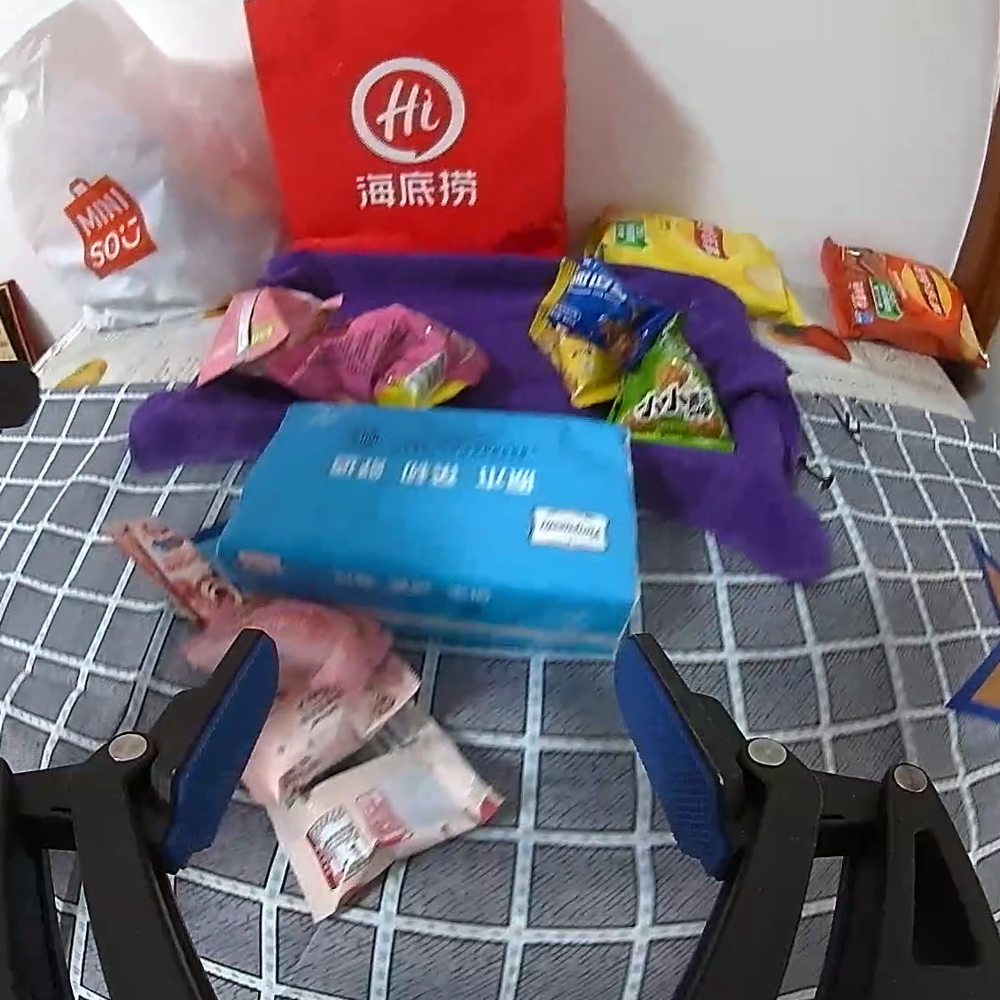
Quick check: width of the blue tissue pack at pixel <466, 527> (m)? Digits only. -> 0.092
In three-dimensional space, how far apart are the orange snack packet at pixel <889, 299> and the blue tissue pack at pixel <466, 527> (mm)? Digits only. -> 465
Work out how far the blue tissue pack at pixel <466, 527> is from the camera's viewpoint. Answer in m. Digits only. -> 0.190
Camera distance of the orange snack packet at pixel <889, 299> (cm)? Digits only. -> 34.9
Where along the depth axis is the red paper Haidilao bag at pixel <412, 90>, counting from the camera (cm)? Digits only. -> 31.0
